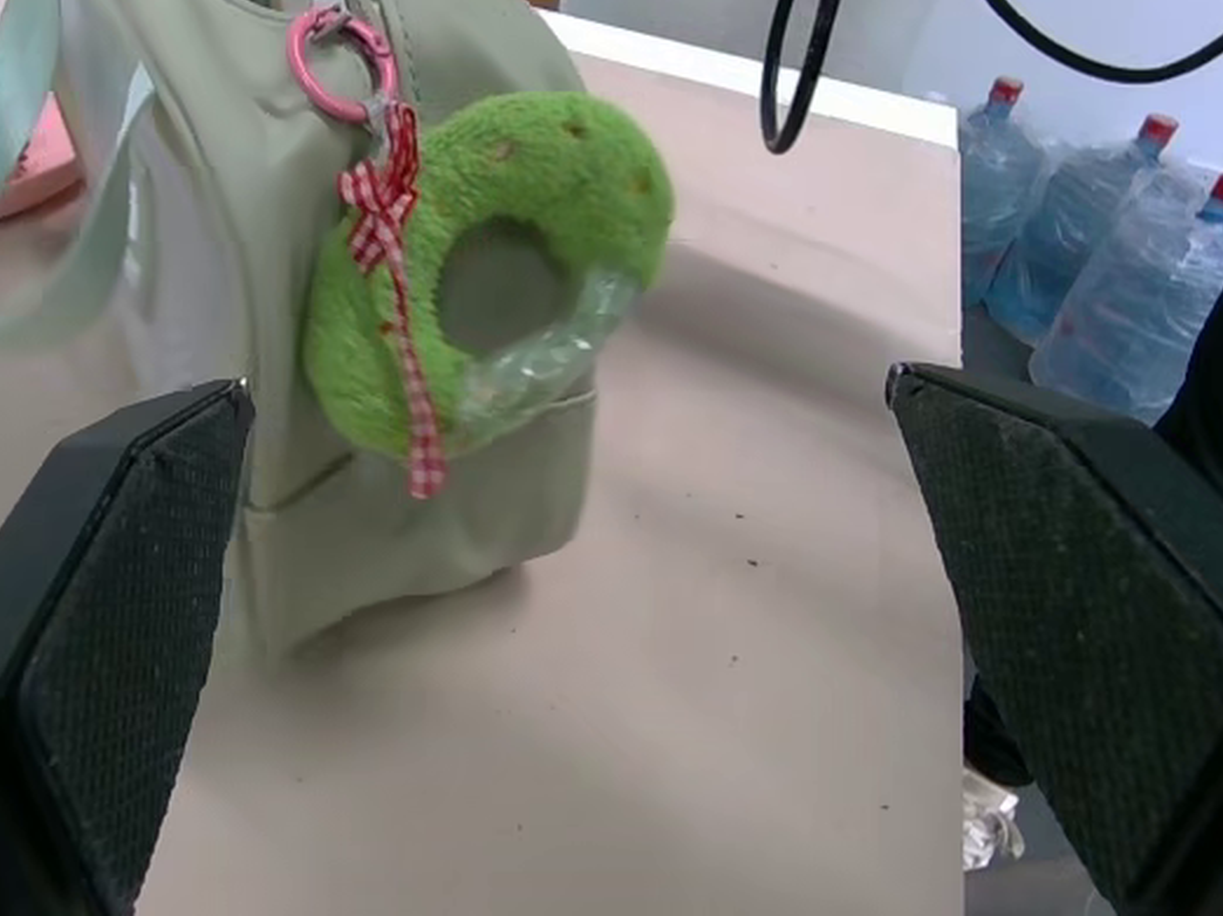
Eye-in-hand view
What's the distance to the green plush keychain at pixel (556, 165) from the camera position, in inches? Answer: Approx. 6.9 in
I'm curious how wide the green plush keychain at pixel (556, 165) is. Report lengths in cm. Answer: Approx. 5.1 cm
